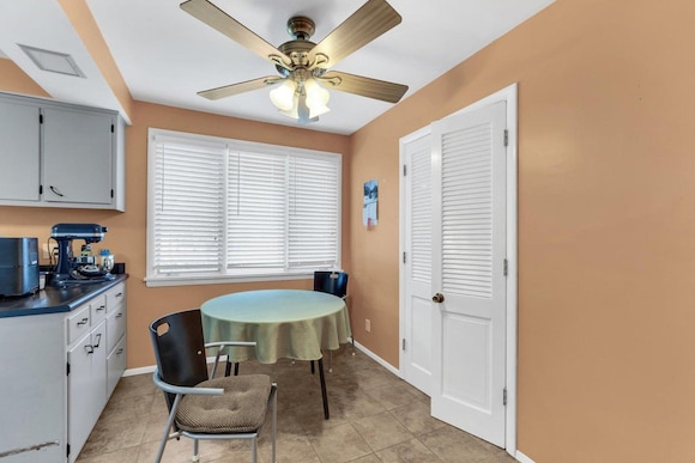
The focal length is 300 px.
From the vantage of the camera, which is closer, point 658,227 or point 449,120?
point 658,227

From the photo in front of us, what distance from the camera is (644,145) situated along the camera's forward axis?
4.67ft

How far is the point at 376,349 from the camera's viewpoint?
3.41 meters

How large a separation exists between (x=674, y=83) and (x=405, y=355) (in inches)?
102

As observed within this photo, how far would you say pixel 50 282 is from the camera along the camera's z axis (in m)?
2.25

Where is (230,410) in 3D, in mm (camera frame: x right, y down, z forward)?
(-611, 935, 1565)

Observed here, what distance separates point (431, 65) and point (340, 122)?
54.6 inches

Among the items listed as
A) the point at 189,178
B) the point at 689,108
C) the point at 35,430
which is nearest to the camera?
the point at 689,108

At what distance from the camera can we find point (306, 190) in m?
3.79

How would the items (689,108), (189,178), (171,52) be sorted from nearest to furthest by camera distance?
(689,108) < (171,52) < (189,178)

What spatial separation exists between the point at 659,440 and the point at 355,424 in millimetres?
1646

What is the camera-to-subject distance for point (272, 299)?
2580 millimetres

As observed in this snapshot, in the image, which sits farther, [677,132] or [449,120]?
[449,120]

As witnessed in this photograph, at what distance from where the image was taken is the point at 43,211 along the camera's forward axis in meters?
2.54

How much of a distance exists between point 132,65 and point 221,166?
1.18 meters

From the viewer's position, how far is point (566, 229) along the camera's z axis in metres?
1.72

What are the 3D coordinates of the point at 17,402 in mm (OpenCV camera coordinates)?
(-1706, 884, 1510)

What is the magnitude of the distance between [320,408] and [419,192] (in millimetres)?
2041

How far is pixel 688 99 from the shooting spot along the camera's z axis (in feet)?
4.27

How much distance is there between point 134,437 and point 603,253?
10.0 feet

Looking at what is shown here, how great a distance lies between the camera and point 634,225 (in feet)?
4.76

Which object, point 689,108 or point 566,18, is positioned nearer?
point 689,108

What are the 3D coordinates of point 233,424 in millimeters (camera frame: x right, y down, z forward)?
(-560, 940, 1466)
